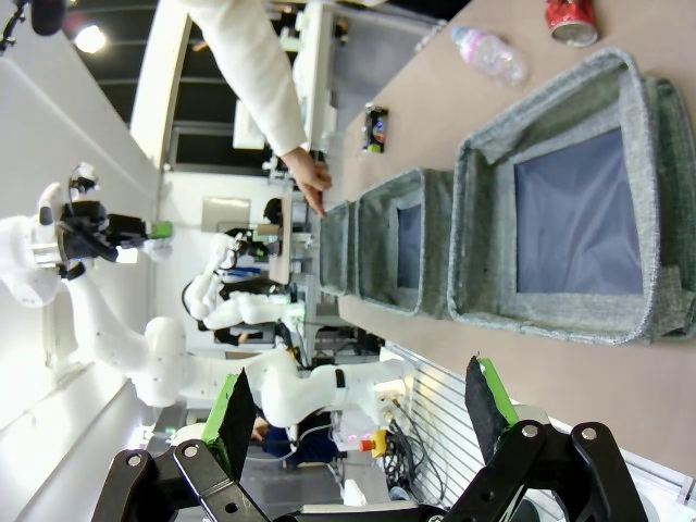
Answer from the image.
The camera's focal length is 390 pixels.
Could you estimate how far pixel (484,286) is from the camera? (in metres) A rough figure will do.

0.47

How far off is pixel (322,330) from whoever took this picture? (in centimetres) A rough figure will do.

253

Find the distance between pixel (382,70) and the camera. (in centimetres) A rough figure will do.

318

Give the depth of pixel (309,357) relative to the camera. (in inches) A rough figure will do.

93

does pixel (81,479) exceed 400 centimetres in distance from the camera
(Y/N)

N.

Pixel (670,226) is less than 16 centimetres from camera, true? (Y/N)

N.

